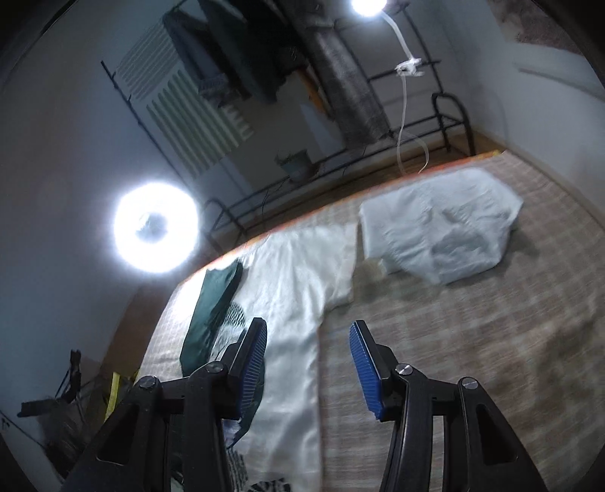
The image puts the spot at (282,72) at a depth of 61.3 cm.
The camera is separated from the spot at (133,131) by 87.9 cm.
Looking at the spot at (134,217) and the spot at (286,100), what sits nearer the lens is the spot at (134,217).
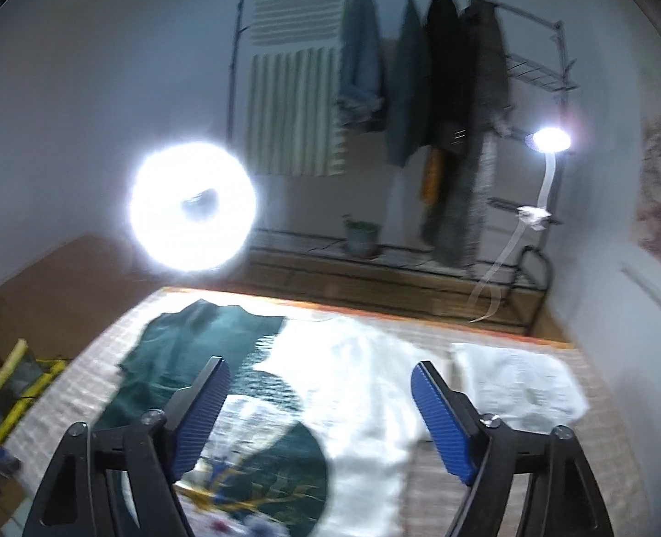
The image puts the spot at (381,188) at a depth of 141.6 cm.
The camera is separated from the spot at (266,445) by 30.0 cm.
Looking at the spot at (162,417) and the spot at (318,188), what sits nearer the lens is the spot at (162,417).
